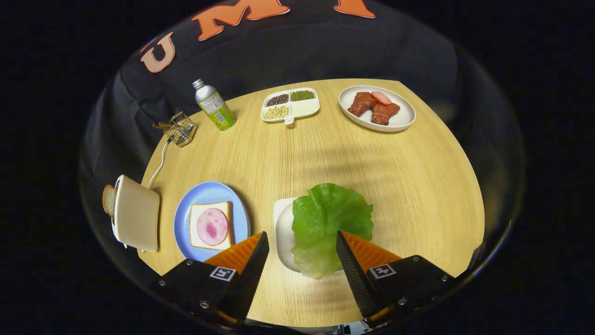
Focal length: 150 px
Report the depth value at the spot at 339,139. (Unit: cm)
30.8 centimetres

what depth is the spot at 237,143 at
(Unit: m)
0.367 metres

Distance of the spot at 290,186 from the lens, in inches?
10.9 inches

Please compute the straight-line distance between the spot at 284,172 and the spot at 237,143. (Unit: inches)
7.0 inches

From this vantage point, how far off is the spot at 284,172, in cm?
29.4 centimetres

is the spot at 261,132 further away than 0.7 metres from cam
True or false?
false

